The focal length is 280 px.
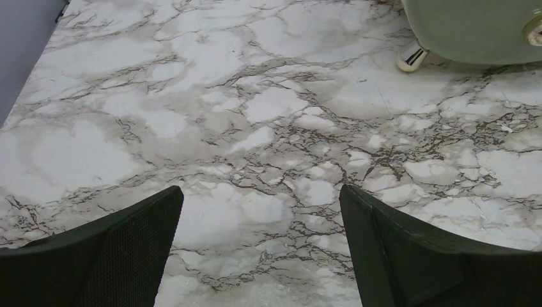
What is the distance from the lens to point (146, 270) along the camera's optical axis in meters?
0.108

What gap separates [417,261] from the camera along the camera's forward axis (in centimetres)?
7.3

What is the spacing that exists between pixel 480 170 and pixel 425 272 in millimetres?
192

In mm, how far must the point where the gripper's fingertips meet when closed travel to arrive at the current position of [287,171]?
78

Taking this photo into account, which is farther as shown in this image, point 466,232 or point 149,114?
point 149,114

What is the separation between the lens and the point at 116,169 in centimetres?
23.5

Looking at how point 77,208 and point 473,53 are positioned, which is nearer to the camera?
point 77,208

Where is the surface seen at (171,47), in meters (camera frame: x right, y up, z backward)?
(-0.117, 0.127, -0.317)

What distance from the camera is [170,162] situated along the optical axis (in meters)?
0.235

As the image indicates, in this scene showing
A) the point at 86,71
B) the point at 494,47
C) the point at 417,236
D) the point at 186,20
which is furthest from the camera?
the point at 186,20

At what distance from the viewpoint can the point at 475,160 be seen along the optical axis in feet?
0.723

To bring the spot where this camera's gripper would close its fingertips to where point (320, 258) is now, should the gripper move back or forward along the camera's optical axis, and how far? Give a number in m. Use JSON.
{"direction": "forward", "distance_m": 0.039}

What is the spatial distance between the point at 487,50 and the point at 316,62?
14.9 cm

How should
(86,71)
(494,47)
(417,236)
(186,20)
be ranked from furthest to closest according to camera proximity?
1. (186,20)
2. (86,71)
3. (494,47)
4. (417,236)

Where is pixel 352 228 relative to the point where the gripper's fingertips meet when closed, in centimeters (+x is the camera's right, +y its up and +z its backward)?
(4.5, -1.5, 1.8)

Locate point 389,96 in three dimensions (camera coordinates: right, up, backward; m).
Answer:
(0.109, 0.057, -0.260)

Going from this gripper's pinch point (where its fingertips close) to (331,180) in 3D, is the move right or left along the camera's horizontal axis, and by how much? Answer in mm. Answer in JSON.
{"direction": "right", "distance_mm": 53}

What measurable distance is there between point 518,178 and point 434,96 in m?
0.095

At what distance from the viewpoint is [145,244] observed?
0.352 feet

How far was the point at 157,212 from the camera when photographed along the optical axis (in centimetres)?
11.9

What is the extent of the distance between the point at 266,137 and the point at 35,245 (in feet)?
0.596

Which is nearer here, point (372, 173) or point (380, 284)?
point (380, 284)

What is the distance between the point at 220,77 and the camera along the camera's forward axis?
28.6 centimetres

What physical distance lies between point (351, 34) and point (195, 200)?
0.247 meters

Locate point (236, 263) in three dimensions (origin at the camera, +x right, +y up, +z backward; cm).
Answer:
(-2.6, -7.3, -18.9)

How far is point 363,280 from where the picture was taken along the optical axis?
11.6cm

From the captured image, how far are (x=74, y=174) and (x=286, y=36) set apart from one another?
0.830 ft
